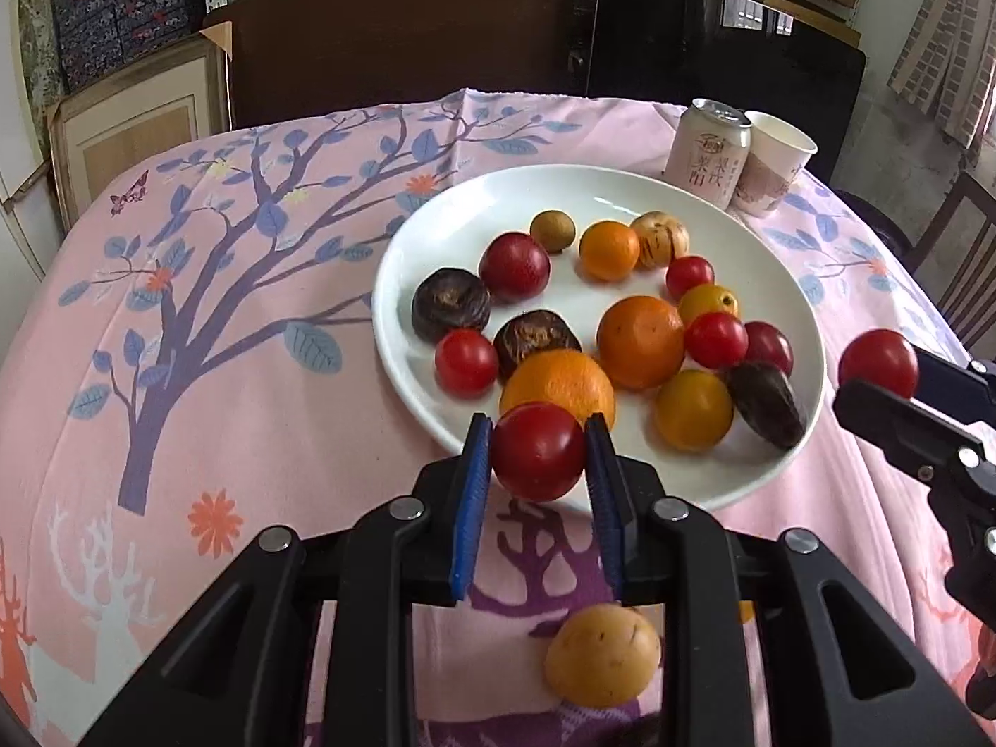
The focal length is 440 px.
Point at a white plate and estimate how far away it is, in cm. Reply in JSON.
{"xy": [454, 227], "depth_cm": 26.6}
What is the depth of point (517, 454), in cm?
11.0
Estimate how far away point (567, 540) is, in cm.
16.8
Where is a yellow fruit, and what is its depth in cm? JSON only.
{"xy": [692, 402], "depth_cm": 17.6}
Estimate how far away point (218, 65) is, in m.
0.643
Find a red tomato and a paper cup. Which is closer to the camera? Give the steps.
Red tomato: at (536, 440), depth ≈ 11.1 cm
Paper cup: at (782, 151), depth ≈ 30.1 cm
Compare the depths: 11.1 < 30.1
Answer: red tomato
